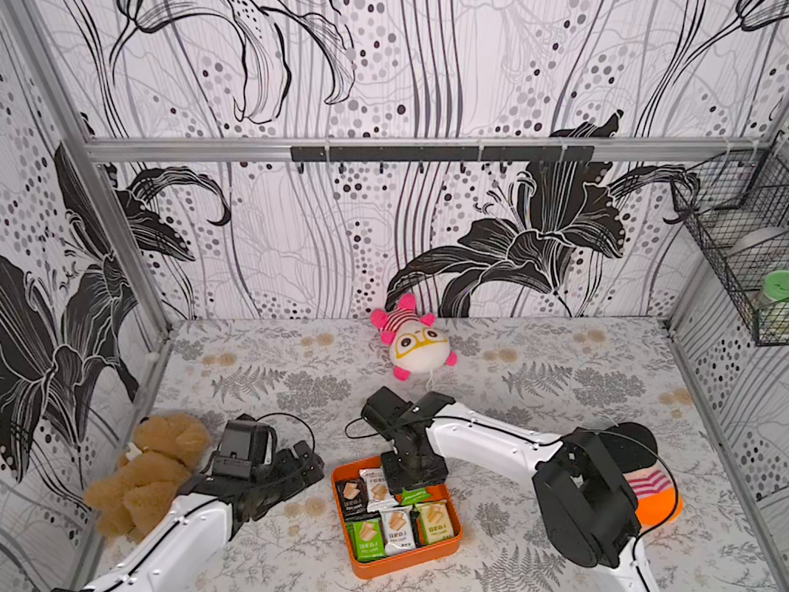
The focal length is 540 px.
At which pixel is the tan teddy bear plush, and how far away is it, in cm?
(167, 445), 93.0 cm
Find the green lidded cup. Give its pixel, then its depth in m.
(787, 291), 0.803 m
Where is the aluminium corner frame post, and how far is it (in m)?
(103, 200), 0.995 m
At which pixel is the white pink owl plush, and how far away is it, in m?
(415, 345), 1.098 m
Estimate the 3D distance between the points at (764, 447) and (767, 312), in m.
0.300
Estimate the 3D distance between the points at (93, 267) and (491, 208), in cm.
76.3
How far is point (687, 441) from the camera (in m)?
1.037
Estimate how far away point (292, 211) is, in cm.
105.8
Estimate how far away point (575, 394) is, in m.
1.112
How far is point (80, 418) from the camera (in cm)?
97.1
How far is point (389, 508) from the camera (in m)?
0.918
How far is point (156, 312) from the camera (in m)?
1.212
